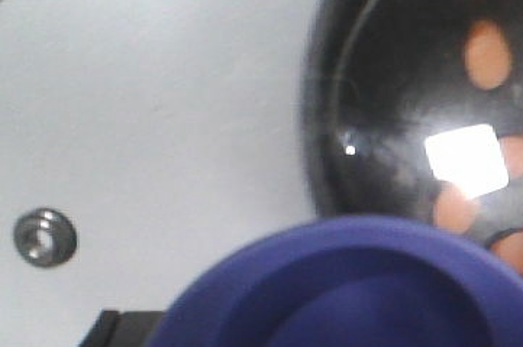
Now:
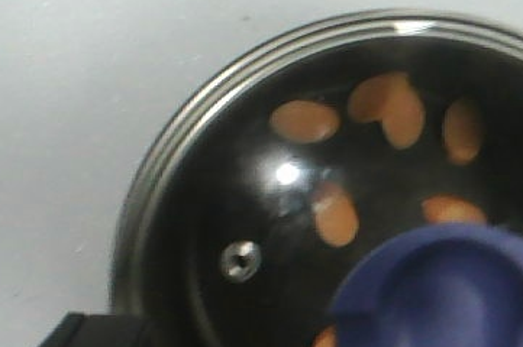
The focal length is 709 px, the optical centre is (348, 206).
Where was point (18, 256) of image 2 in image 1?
[168, 74]
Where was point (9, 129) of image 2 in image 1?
out of view
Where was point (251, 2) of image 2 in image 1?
out of view
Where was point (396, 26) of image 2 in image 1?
out of view
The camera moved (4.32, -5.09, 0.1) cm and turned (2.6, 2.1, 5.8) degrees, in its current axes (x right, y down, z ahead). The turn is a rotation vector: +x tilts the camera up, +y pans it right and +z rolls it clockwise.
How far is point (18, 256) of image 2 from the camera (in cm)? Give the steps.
Same point in image 1: (168, 74)
Lens distortion: small
With the camera's turn undone = (168, 74) rotated by (-2.6, -2.1, -5.8) degrees = (131, 126)
Shift in y = 126 - 256 = -130 px
Pixels from centre = 126 - 206 = -80 px
Depth = (focal length * move down - pixels from centre * move ahead) / shift = (709 * (-5.09) - (-80) * 0.1) / (-130) = (-3608.81 - (-8)) / (-130) = -3600.81 / (-130) = 27.7 cm
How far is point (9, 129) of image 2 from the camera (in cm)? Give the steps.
Same point in image 1: out of view, so can't triangulate
Depth: about 27.5 cm
